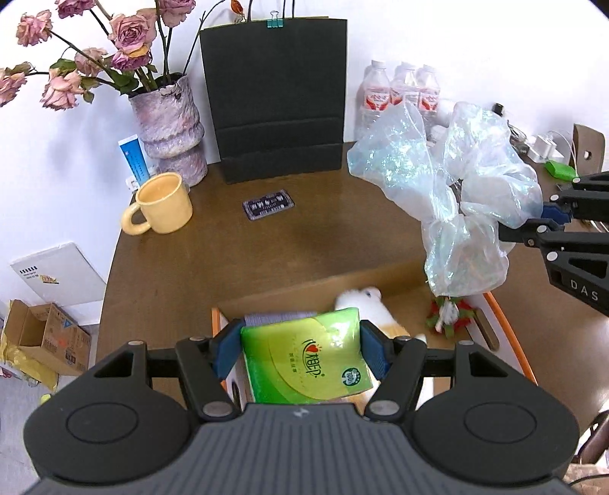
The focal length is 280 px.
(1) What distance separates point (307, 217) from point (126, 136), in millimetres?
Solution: approx 486 millimetres
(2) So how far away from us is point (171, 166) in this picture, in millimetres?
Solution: 533 millimetres.
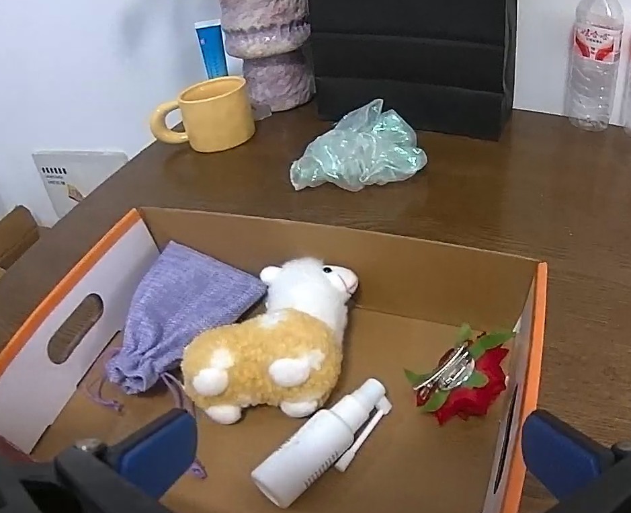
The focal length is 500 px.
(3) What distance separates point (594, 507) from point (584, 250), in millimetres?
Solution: approx 403 millimetres
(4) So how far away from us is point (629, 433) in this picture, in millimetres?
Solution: 261 millimetres.
